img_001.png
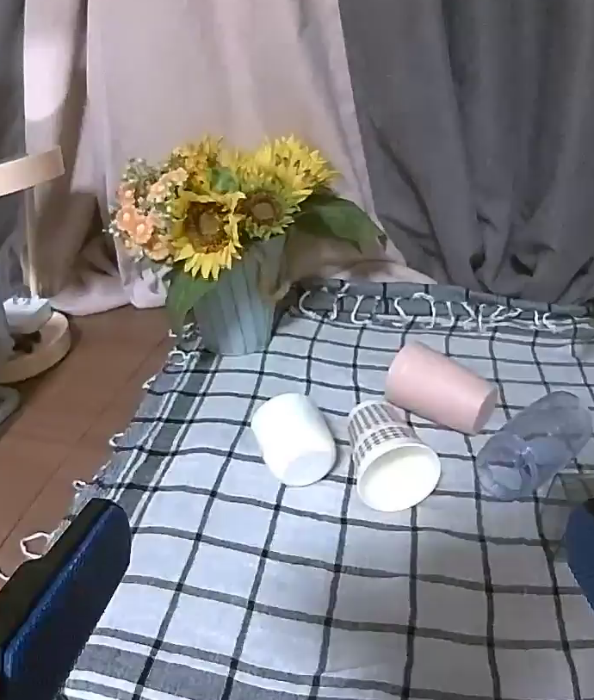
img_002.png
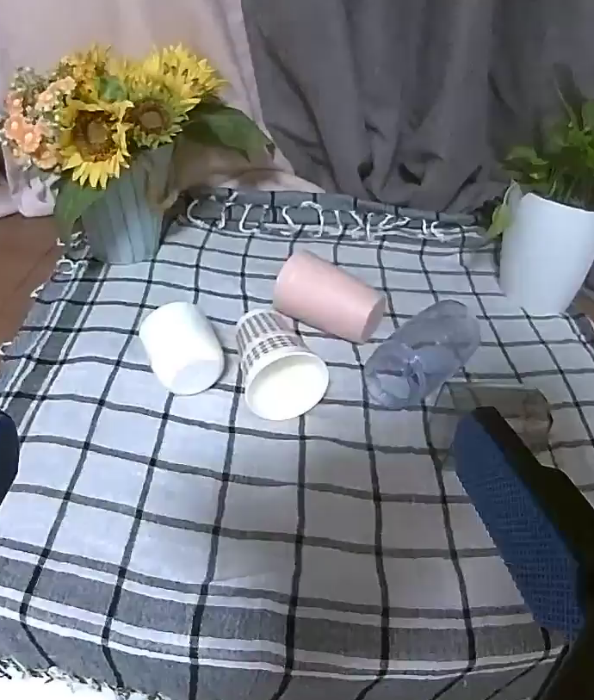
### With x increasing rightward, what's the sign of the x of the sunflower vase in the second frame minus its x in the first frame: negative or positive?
Negative

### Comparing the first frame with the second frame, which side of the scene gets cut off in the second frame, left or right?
Left

